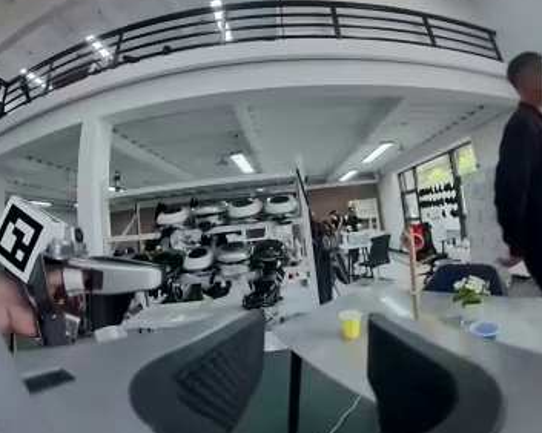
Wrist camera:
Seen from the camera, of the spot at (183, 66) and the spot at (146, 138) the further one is the spot at (146, 138).
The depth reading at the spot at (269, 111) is 292 centimeters.
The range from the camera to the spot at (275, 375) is 174 centimeters.
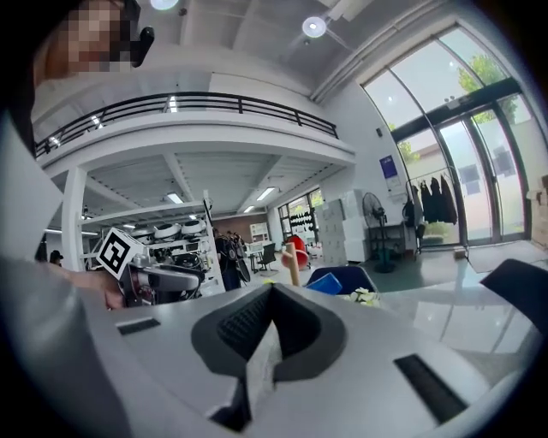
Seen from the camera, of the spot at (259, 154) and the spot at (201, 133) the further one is the spot at (259, 154).
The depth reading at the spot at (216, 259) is 138 centimeters.
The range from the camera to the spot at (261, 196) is 413 centimeters.
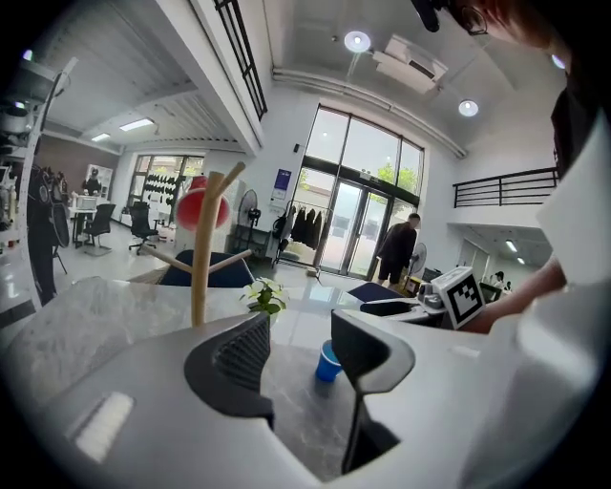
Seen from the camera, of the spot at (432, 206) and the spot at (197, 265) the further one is the spot at (432, 206).
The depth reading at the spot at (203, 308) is 16 centimeters.
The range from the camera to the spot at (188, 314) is 31 centimeters.
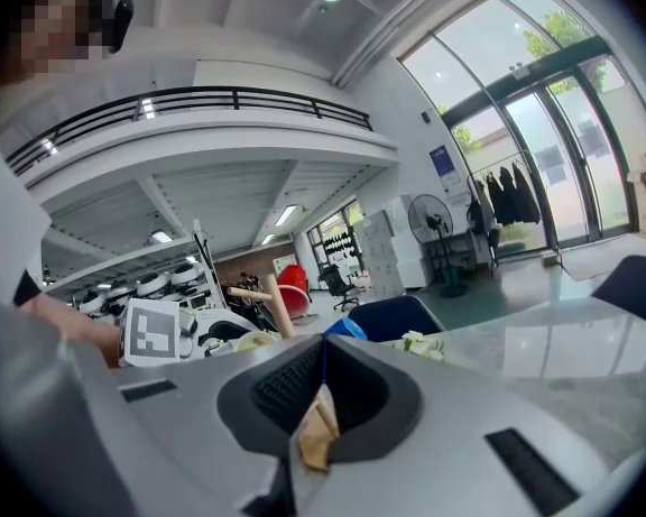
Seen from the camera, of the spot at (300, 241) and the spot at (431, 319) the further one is the spot at (300, 241).
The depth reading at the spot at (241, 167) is 210 centimeters.
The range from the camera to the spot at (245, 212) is 357 centimeters.
